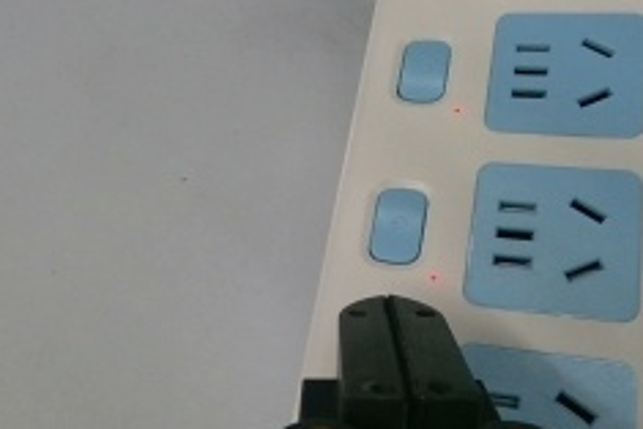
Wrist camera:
| the blue switch at (400, 211) grip opening | 10 millimeters. |
| dist the blue switch at (400, 211) to the power strip at (502, 206) | 22 millimeters. |
